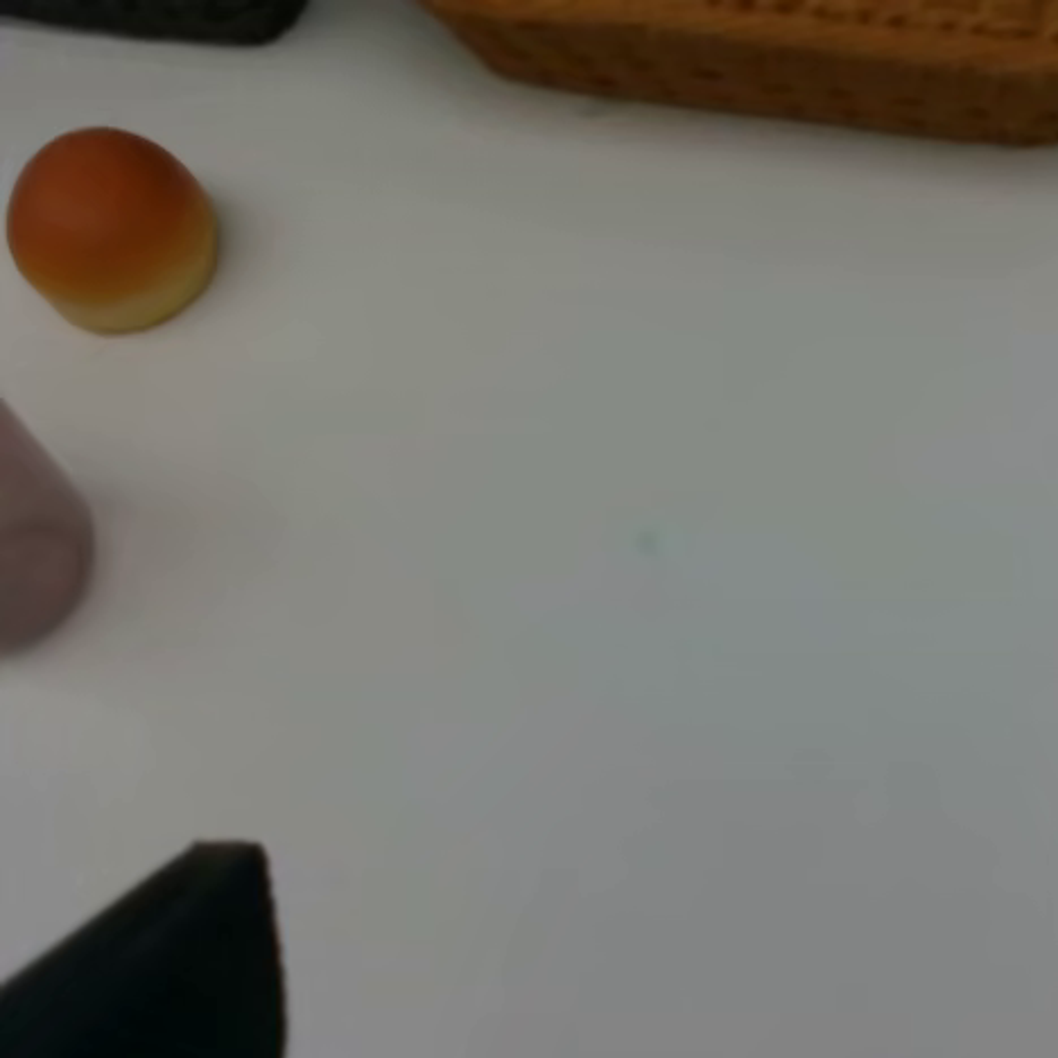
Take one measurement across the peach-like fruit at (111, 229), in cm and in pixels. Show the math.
Actual span ~ 6.4 cm
Opposite edges: (44, 297), (180, 161)
Span in pixels = sqrt((180 - 44)**2 + (297 - 161)**2) = 192 px
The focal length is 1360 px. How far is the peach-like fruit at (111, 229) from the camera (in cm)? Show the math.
Depth = focal length * actual span / span in pixels = 1360 * 6.4 / 192 = 45.3 cm
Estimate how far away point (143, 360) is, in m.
0.469
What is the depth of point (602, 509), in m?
0.425
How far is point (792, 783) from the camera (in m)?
0.377
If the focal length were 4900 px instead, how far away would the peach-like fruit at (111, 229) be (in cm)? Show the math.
Depth = focal length * actual span / span in pixels = 4900 * 6.4 / 192 = 163.3 cm
